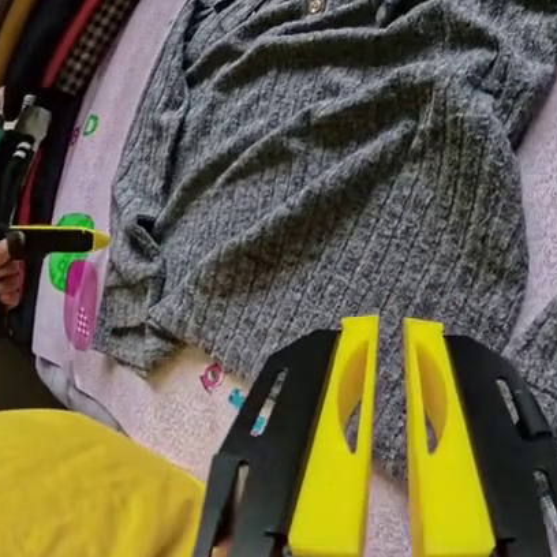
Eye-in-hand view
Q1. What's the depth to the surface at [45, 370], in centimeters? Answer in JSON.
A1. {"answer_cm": 69.2}

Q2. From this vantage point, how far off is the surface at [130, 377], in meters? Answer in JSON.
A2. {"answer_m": 0.466}

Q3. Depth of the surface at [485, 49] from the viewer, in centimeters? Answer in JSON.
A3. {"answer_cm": 22.8}

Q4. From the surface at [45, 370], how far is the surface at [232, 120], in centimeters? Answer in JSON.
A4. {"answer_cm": 60.7}

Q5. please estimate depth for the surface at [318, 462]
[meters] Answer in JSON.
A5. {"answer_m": 0.070}

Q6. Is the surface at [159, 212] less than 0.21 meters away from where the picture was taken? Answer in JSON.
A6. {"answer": false}

